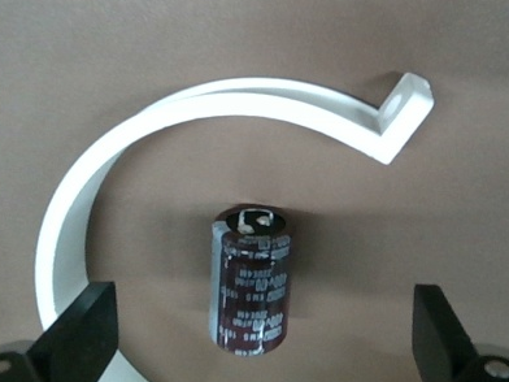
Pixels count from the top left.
The capacitor near x=253, y=280 is the target. How far do I shift sideways and vertically to align?

left 4 mm and up 8 mm

